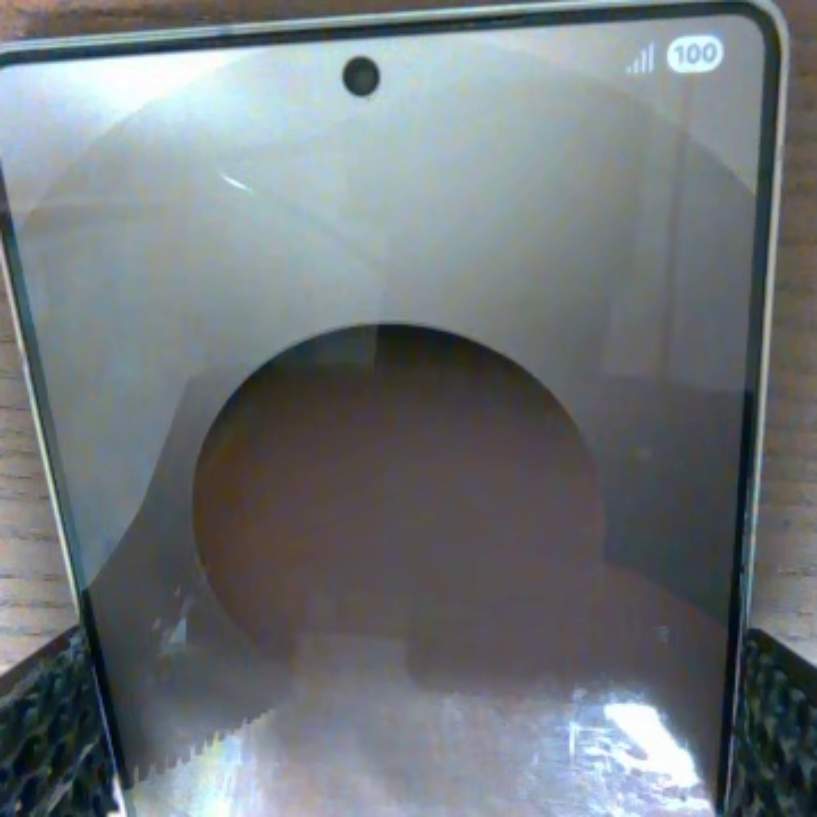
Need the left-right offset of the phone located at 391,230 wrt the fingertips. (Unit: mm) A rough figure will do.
4 mm to the left, approximately.
